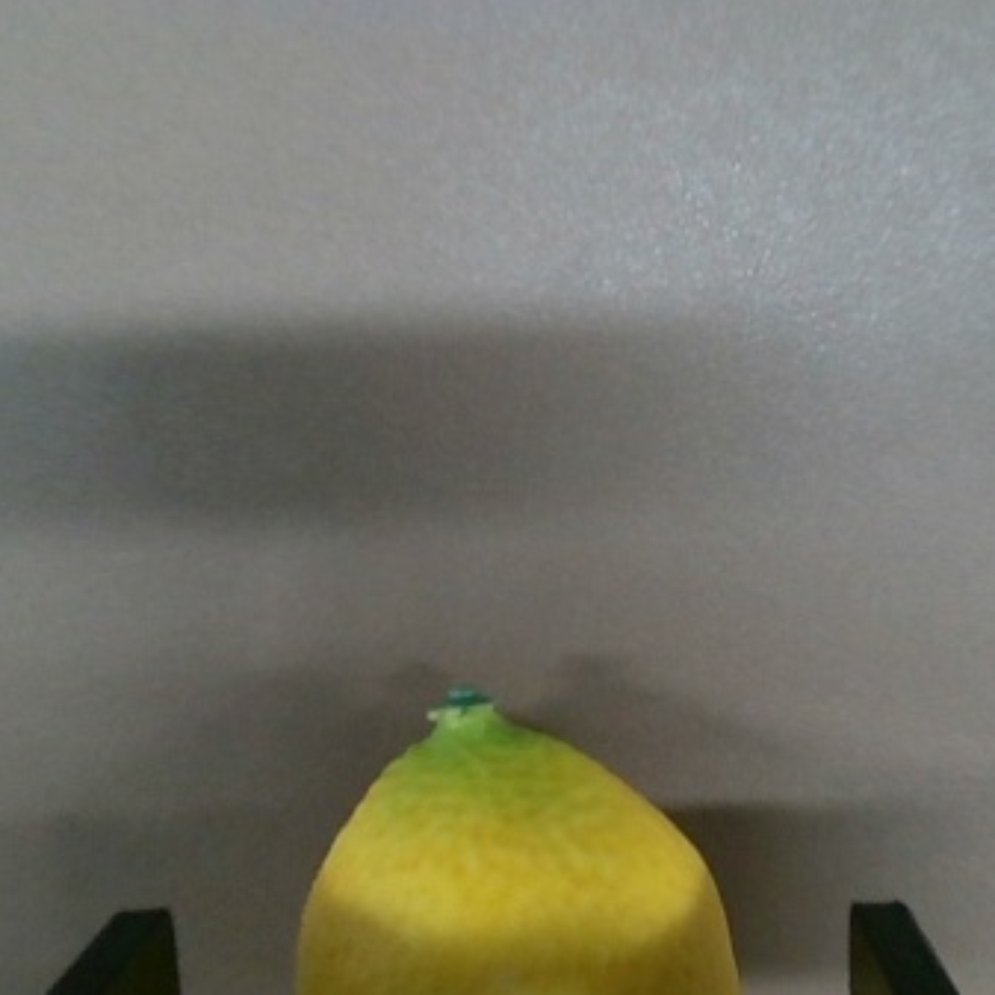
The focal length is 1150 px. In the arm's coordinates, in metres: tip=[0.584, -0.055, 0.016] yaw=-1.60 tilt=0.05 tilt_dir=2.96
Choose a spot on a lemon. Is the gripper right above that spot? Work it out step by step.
Lemon: at (527, 975)
Where the gripper would land: (516, 922)
Gap right in the picture ≈ 0.003 m
Gap up in the picture ≈ 0.011 m (measured in the arm's xy plane; from this camera angle, the point appears below the landing spot)
Picture right, in the arm's axes = (cos(yaw), sin(yaw)) = (cos(-1.60), sin(-1.60)) = (-0.029, -1.000)
Picture up, in the arm's axes = (-sin(yaw), cos(yaw)) = (1.000, -0.029)
Move = gap right × picture right + gap up × picture up = 0.003 × (-0.029, -1.000) + 0.011 × (1.000, -0.029) = (0.011, -0.003) m
Target = tip + move = (0.584, -0.055) + (0.011, -0.003) = (0.595, -0.058) m
Distance to move = √(0.011² + (-0.003)²) = 0.011 m
Lined up (within 0.02 m)? 0.011 < 0.02, so yes
